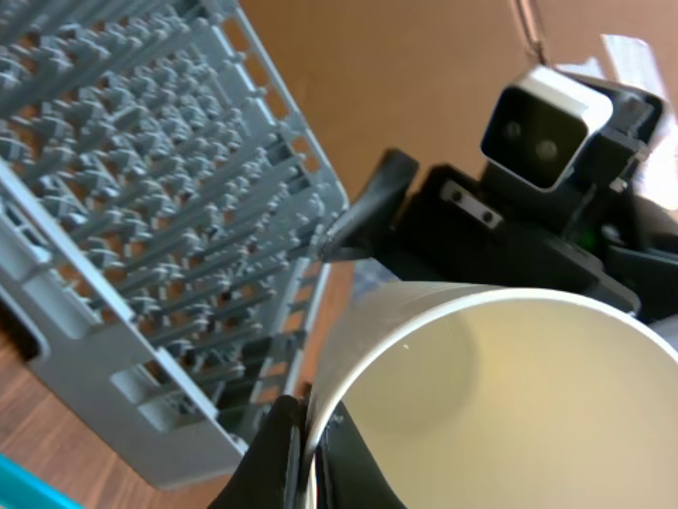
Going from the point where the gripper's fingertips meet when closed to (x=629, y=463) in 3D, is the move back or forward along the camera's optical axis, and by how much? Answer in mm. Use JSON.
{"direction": "forward", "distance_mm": 19}

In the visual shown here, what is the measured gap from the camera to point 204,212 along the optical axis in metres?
0.517

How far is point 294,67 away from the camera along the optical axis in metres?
0.778

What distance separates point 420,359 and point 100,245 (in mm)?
339

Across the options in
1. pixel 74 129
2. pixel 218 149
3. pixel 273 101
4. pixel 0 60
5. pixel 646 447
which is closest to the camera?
pixel 646 447

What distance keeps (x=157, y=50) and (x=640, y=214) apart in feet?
1.767

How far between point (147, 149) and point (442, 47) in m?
0.504

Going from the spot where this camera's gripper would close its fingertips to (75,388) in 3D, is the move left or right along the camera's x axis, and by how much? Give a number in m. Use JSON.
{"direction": "left", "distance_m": 0.182}

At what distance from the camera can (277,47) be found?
764 mm

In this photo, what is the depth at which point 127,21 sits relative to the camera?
541 mm

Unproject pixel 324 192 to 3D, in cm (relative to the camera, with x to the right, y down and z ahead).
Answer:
(-2.4, -9.4, 70.4)

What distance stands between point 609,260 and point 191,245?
0.386 metres

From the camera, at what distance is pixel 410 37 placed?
0.741 meters

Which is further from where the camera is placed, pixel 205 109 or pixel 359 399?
pixel 205 109

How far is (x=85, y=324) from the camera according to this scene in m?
0.292

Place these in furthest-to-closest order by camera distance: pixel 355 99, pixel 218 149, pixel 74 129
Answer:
pixel 355 99 > pixel 218 149 > pixel 74 129

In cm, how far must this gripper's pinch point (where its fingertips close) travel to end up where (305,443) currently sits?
1.5

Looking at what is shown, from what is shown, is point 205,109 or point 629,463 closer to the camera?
point 629,463

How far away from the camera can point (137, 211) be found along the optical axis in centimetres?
45.2

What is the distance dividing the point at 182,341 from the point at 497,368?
1.130 ft

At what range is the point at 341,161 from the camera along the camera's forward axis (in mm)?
860

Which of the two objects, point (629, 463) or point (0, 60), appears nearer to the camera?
point (629, 463)

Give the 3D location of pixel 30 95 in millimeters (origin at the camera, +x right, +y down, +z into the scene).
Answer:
(-259, -134, 366)

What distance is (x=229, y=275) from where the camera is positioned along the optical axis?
536 millimetres

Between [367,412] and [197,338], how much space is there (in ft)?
1.116

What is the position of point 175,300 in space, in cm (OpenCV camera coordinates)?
(-15.7, 4.4, 43.1)

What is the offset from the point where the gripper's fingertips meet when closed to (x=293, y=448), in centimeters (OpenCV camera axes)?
(0.0, -0.4, -2.3)
